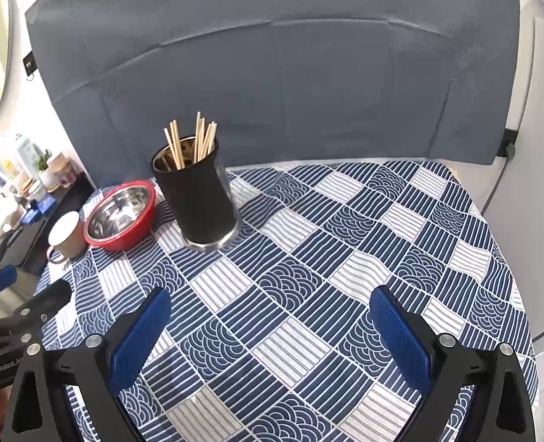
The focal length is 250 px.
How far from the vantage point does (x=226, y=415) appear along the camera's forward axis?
0.756 feet

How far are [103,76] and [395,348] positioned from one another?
631 mm

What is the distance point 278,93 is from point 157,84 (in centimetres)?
24.7

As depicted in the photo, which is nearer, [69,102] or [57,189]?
[69,102]

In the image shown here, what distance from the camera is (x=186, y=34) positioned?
0.337 m

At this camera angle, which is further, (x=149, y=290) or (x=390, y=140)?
(x=390, y=140)

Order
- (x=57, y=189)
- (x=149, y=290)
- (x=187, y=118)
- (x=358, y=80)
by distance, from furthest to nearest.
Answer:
(x=57, y=189) > (x=187, y=118) > (x=358, y=80) > (x=149, y=290)

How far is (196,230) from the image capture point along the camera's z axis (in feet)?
1.280

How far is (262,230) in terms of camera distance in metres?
0.432

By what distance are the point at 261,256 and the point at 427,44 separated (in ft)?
1.680

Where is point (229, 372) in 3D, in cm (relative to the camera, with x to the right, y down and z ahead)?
(-5.4, 19.4, 27.2)

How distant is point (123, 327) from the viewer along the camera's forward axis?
0.075 m

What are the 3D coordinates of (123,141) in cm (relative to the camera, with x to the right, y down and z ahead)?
(-36.5, -19.7, 50.8)

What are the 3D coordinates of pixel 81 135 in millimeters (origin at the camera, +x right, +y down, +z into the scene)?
(-508, -228, 487)

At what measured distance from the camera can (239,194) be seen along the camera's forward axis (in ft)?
1.667

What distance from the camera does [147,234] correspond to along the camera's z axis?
1.502 ft

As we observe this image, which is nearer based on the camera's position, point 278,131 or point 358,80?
point 358,80

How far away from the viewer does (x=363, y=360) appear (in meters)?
0.262

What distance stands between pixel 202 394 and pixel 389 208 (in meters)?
0.437

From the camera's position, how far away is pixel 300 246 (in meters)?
0.401

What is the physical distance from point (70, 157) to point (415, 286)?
880mm

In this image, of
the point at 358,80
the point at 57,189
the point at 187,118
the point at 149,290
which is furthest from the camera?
the point at 57,189

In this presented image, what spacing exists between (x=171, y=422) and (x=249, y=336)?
6.62 inches
